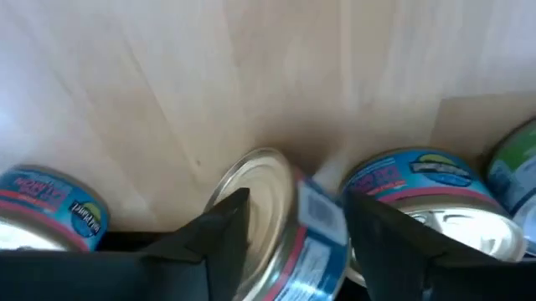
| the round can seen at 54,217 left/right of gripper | left |
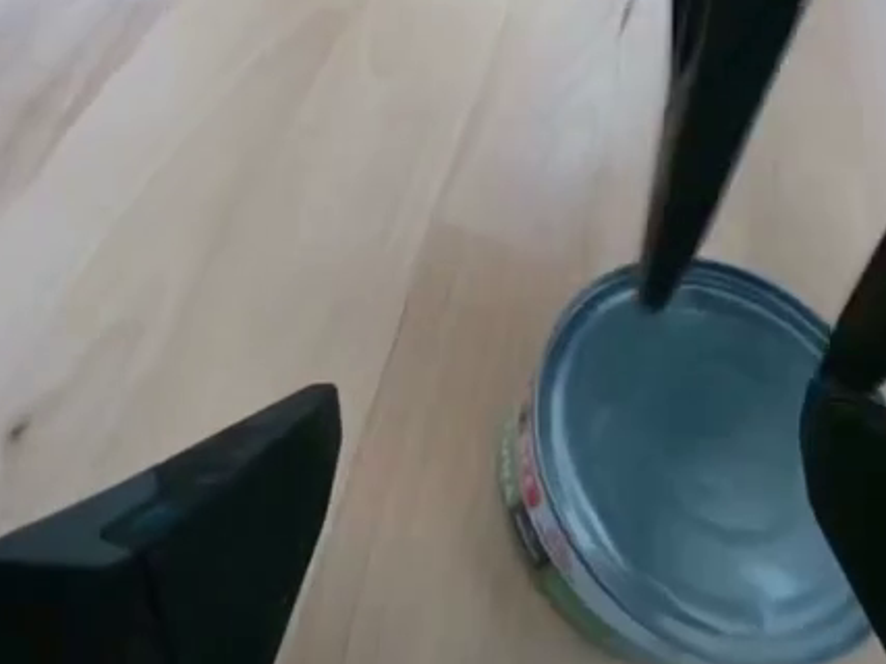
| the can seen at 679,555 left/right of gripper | right |
